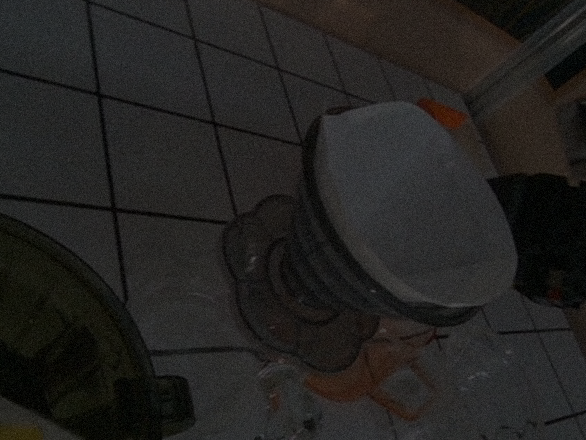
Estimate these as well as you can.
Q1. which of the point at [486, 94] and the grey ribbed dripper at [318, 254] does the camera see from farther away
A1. the point at [486, 94]

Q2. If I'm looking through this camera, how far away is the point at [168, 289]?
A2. 0.365 meters

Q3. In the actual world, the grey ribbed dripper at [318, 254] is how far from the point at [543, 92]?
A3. 0.758 meters

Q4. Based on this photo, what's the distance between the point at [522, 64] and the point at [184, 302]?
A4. 0.699 meters

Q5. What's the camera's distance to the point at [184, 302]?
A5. 0.368 meters

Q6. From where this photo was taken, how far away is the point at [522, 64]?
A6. 0.841 meters

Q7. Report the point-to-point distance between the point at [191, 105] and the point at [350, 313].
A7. 0.264 meters

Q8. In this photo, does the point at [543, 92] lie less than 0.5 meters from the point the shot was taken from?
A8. no

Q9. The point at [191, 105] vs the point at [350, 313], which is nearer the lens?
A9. the point at [350, 313]

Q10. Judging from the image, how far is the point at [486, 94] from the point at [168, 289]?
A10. 0.695 meters

